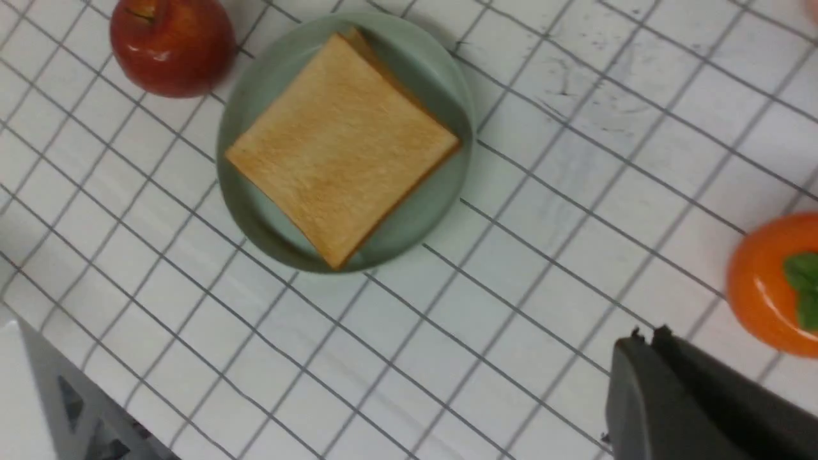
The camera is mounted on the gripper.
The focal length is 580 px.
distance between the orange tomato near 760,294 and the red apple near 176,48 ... 383 mm
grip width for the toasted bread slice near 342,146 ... 111 mm
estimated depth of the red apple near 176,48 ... 385 mm
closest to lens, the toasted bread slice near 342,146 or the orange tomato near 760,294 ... The orange tomato
